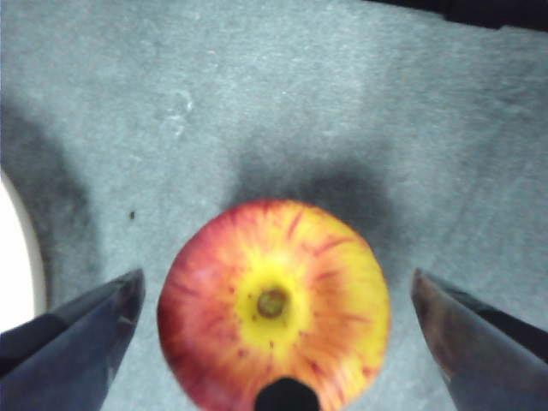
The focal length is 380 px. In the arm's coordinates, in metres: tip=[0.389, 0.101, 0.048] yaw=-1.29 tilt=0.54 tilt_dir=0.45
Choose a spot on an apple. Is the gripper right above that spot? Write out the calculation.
Apple: at (275, 294)
Going straight down, the gripper lands at: (280, 278)
Offset right in the image: about 0.001 m
Offset up in the image: about -0.003 m
Image right, in the arm's axes = (cos(yaw), sin(yaw)) = (cos(-1.29), sin(-1.29)) = (0.277, -0.961)
Image up, in the arm's axes = (-sin(yaw), cos(yaw)) = (0.961, 0.277)
Move = offset right * image right + offset up * image up = 0.001 * (0.277, -0.961) + (-0.003) * (0.961, 0.277) = (-0.003, -0.002) m
Goal = tip + move = (0.389, 0.101) + (-0.003, -0.002) = (0.386, 0.099) m
Distance to move = sqrt((-0.003)^2 + (-0.002)^2) = 0.004 m
Lined up (within 0.02 m)? 0.004 < 0.02, so yes
